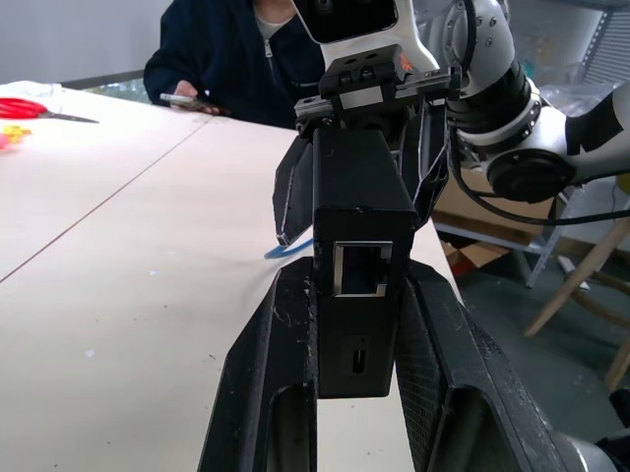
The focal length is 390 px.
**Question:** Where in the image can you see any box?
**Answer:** (x=360, y=246)

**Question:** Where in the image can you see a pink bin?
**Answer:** I can't spot any pink bin.

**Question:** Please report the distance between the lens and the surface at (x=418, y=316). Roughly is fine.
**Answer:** ~7 centimeters

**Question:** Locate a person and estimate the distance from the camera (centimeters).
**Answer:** (x=235, y=50), 88 centimeters

